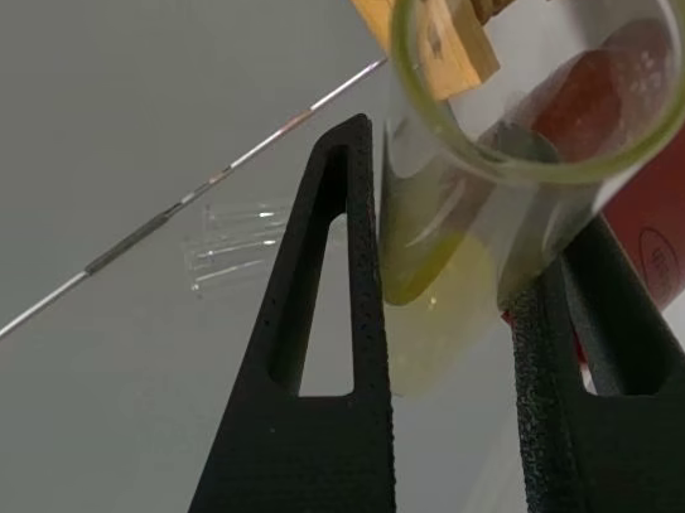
Depth-wise, the point at (286, 40) or the point at (310, 409): which comes first?
Options: the point at (286, 40) | the point at (310, 409)
the point at (310, 409)
Tell me the distance from the viewpoint to the point at (38, 193).
Options: 0.235 m | 0.090 m | 0.380 m | 0.146 m
0.380 m
From the viewpoint of this shot, is the point at (184, 390) under 0.21 m away?
Options: Yes | No
No
What depth would a depth sensor at the camera report for the point at (150, 135)?
Options: 0.393 m | 0.190 m
0.393 m
What's the 3D distance the point at (189, 440) to the point at (184, 390)?
Options: 0.025 m | 0.051 m
0.025 m
The point at (189, 440) — depth?
Options: 0.220 m | 0.414 m
0.414 m
If I'm looking through this camera, how far away is the point at (193, 387)?
Options: 0.106 m | 0.412 m | 0.209 m
0.412 m
